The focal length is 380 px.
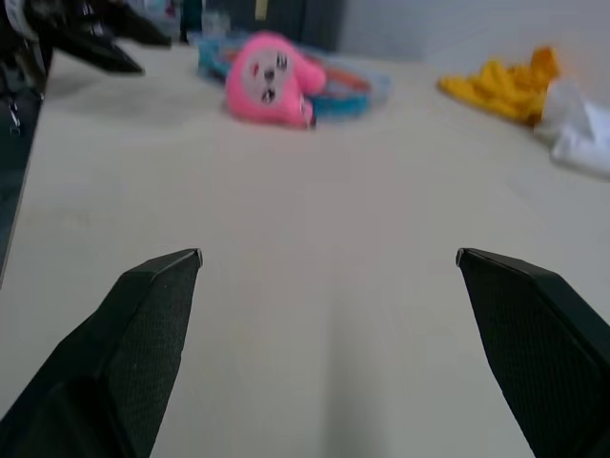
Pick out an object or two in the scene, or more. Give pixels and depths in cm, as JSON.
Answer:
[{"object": "charm", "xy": [269, 77], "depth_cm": 37.0}]

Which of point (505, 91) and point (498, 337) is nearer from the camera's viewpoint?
point (498, 337)

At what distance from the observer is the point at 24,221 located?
8.75 inches

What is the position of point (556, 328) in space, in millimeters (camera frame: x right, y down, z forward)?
(44, 17, 64)

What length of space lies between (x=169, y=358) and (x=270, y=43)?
0.36m

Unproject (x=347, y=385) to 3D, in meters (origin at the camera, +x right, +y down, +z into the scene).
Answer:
(0.019, 0.068, 0.162)

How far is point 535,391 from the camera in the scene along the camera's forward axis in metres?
0.07

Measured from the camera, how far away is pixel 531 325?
0.234 feet

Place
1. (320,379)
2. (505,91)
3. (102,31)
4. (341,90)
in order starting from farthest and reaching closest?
1. (505,91)
2. (341,90)
3. (102,31)
4. (320,379)

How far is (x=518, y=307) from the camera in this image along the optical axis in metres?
0.08

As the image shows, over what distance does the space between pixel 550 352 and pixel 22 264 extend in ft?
0.75

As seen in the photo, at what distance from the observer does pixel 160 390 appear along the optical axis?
0.07 m

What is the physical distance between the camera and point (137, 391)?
0.207 ft

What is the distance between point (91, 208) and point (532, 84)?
0.73 meters

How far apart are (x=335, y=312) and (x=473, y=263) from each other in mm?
108

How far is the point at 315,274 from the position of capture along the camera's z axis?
217mm

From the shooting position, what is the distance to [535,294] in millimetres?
71

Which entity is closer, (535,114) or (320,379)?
(320,379)
